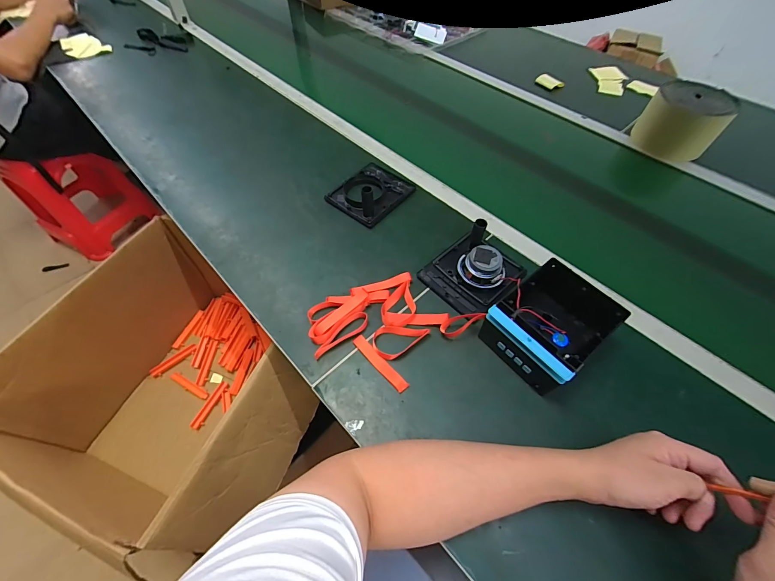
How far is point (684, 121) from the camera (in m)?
0.672
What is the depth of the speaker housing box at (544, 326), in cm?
45.8
